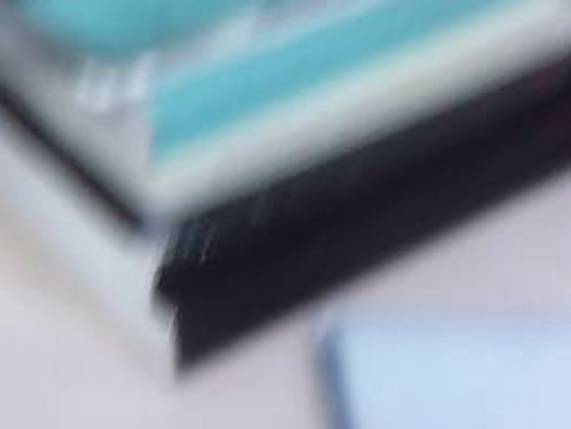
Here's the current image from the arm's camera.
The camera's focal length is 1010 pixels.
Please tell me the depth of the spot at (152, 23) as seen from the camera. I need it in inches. Approximately 16.9 inches
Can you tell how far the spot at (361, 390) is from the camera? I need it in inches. Approximately 15.5 inches
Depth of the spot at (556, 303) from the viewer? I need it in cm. Approximately 44.0 centimetres
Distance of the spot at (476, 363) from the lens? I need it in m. Approximately 0.409 metres
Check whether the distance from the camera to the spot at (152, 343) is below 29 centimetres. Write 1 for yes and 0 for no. 0
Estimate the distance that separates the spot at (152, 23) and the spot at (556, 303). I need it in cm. Approximately 20.6 centimetres
